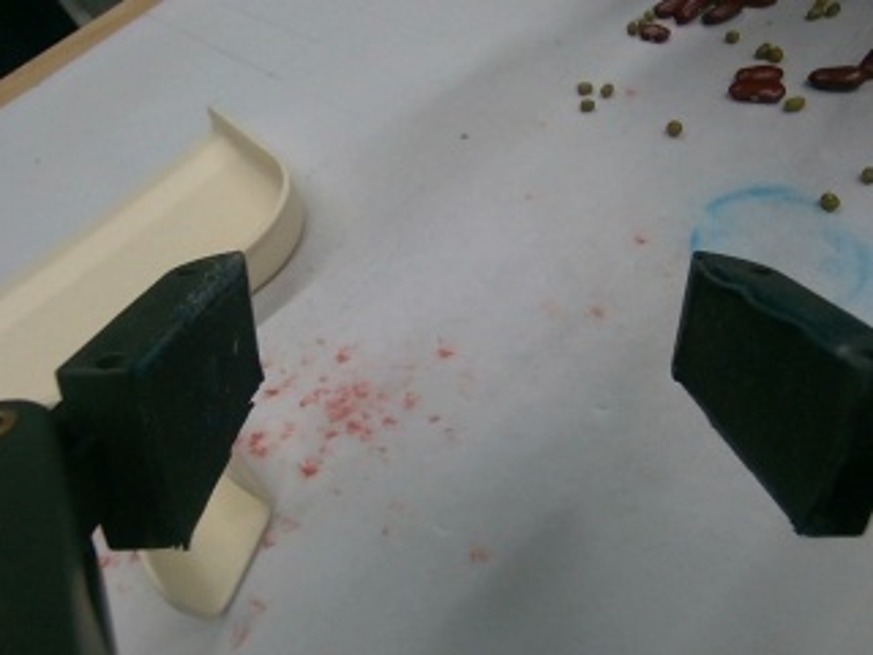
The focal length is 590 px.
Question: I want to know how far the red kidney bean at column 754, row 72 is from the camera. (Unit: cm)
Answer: Approximately 20.3 centimetres

